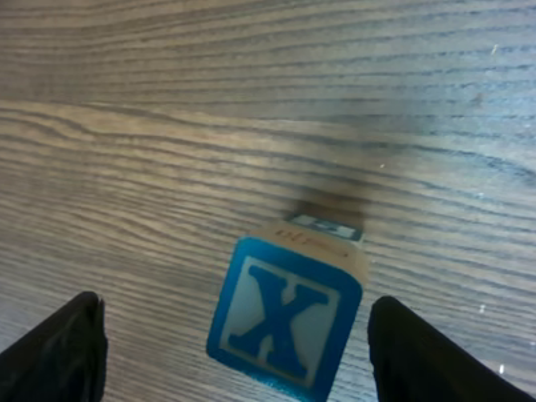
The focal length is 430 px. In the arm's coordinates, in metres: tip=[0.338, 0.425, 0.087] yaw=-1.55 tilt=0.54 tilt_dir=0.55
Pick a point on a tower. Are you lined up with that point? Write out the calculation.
Tower: pixel (283, 320)
Where the gripper would land: (246, 319)
Offset right in the image ≈ 0.009 m
Offset up in the image ≈ 0.001 m
Image right, in the arm's axes = (cos(yaw), sin(yaw)) = (cos(-1.55), sin(-1.55)) = (0.021, -1.000)
Image up, in the arm's axes = (-sin(yaw), cos(yaw)) = (1.000, 0.021)
Move = offset right × image right + offset up × image up = 0.009 × (0.021, -1.000) + 0.001 × (1.000, 0.021) = (0.001, -0.009) m
Goal = tip + move = (0.338, 0.425) + (0.001, -0.009) = (0.339, 0.416) m
Distance to move = √(0.001² + (-0.009)²) = 0.009 m
Lined up (within 0.02 m)? 0.009 < 0.02, so yes
